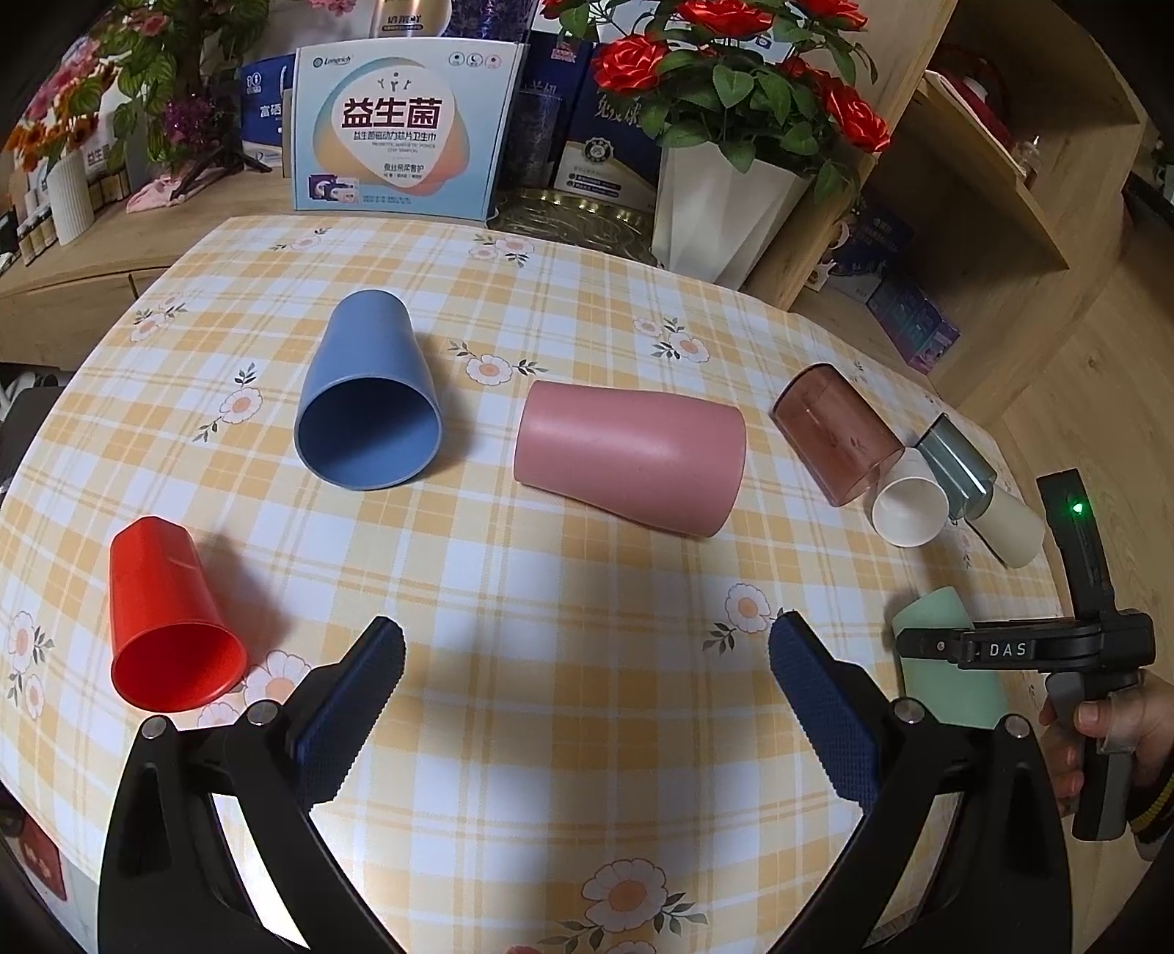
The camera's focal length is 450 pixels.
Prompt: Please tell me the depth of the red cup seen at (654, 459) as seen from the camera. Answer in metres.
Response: 0.201 m.

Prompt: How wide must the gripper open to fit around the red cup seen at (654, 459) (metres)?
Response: 0.061 m.

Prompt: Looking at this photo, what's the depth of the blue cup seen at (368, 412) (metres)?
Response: 0.228 m.

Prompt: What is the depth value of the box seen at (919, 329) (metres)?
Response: 0.581 m.

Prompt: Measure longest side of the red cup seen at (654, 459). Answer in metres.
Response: 0.103 m.

